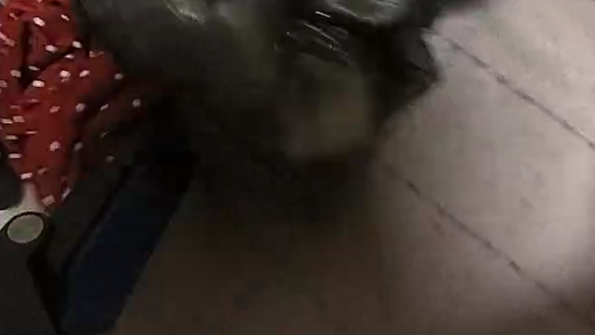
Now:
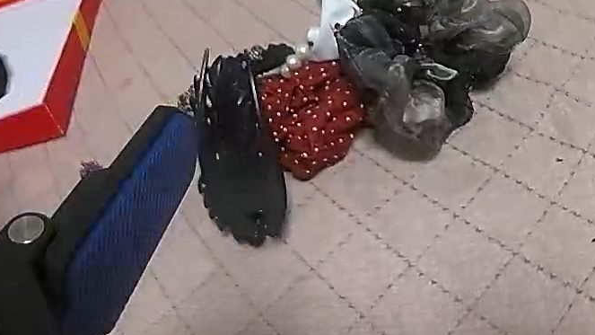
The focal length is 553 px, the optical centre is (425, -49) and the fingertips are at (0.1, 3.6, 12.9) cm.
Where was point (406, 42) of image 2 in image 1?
out of view
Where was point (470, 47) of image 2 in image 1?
out of view
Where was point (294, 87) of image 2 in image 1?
[27, 20]
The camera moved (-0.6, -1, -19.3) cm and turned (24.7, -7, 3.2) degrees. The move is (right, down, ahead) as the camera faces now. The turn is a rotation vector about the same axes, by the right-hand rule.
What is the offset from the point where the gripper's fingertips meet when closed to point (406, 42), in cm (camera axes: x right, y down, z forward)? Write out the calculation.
Same point in image 1: out of view, so can't triangulate
Depth by eye ≈ 27.9 cm
Right of the camera = (x - centre x) · depth / focal length = (406 - 425) · 27.9 / 553 = -1.0 cm
Down from the camera = (y - centre y) · depth / focal length = (42 - (-49)) · 27.9 / 553 = 4.6 cm
Offset = (right, down, depth) - fingertips = (-1.0, 4.6, 27.9) - (0.1, 3.6, 12.9) = (-1.1, 1.0, 15.0) cm
Between the fingers? no
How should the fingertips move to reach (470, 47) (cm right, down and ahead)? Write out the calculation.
Same point in image 1: out of view, so can't triangulate
Depth by eye ≈ 28.7 cm
Right of the camera = (x - centre x) · depth / focal length = (470 - 425) · 28.7 / 553 = 2.3 cm
Down from the camera = (y - centre y) · depth / focal length = (47 - (-49)) · 28.7 / 553 = 5.0 cm
Offset = (right, down, depth) - fingertips = (2.3, 5.0, 28.7) - (0.1, 3.6, 12.9) = (2.2, 1.4, 15.8) cm
Between the fingers? no
